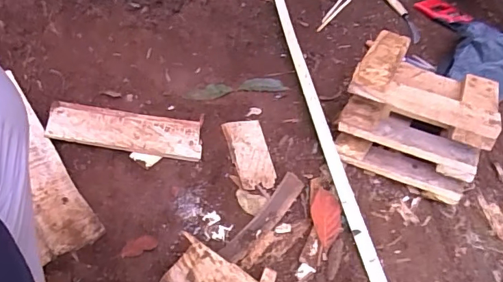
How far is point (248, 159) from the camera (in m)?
0.883
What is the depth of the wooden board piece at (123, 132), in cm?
86.9
